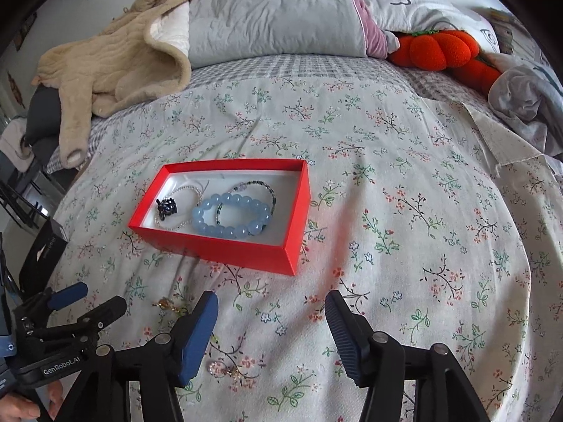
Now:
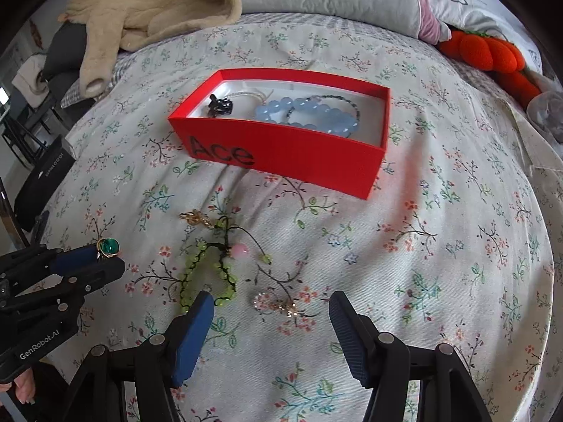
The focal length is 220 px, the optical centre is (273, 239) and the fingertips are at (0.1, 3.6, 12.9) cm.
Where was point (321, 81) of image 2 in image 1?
[246, 166]
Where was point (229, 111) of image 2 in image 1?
[174, 211]
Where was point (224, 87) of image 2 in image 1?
[171, 181]
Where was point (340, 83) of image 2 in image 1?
[262, 165]
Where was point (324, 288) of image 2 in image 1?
[260, 356]
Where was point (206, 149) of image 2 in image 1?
[164, 246]
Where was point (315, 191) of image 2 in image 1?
[249, 275]
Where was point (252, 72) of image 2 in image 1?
[191, 165]
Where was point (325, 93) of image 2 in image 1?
[249, 180]
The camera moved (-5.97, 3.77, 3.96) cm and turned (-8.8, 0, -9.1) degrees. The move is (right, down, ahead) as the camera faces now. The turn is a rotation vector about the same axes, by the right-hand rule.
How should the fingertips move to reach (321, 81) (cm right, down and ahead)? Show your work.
Match in image 1: (246, 166)
Lens distortion: too large to triangulate
Estimated depth ~ 16.5 cm
Right of the camera ~ 4.6 cm
Down from the camera ~ -15.0 cm
Offset = (right, down, depth) - fingertips = (4.6, -15.0, 16.5) - (0.1, 3.6, 12.9) = (4.5, -18.6, 3.6) cm
Between the fingers? no
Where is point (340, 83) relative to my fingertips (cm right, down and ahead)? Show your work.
Match in image 1: (262, 165)
Lens distortion: too large to triangulate
Estimated depth ~ 15.8 cm
Right of the camera ~ 6.2 cm
Down from the camera ~ -14.4 cm
Offset = (right, down, depth) - fingertips = (6.2, -14.4, 15.8) - (0.1, 3.6, 12.9) = (6.1, -18.0, 2.9) cm
Between the fingers? no
